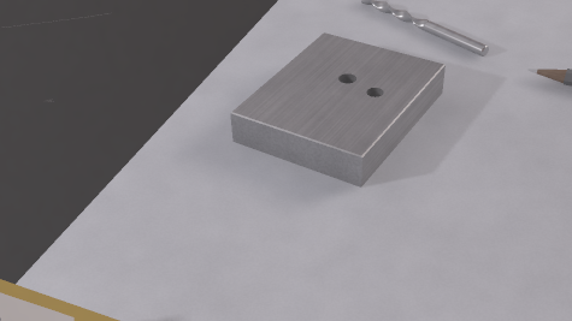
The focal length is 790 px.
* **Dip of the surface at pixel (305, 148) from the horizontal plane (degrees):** 90
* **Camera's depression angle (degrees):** 38
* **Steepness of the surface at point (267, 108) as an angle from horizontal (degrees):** 0
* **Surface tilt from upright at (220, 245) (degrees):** 90
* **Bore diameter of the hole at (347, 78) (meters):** 0.008
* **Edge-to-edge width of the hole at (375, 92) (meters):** 0.007
